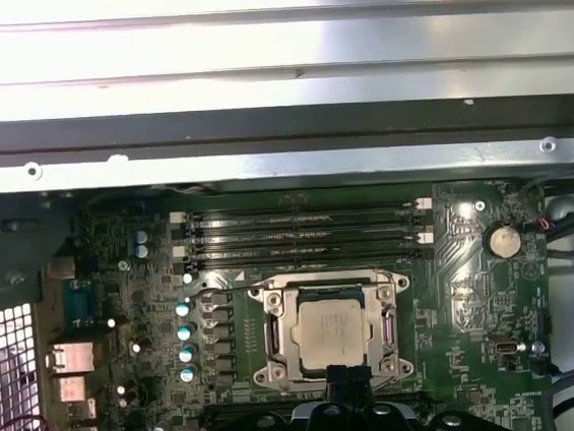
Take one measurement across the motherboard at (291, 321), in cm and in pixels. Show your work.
Physical span ≈ 30.5 cm
Opposite edges: (58, 337), (547, 304)
Span in the image = √((547 - 58)² + (337 - 304)²) = 490 px
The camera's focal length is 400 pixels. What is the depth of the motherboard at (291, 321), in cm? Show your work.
Depth = focal length · physical span / span in the image = 400 · 30.5 / 490 = 24.9 cm
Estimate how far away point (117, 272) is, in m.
0.256
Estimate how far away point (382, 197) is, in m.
0.256
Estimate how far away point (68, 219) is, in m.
0.210
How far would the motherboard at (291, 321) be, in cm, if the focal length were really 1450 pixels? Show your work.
Depth = focal length · physical span / span in the image = 1450 · 30.5 / 490 = 90.3 cm
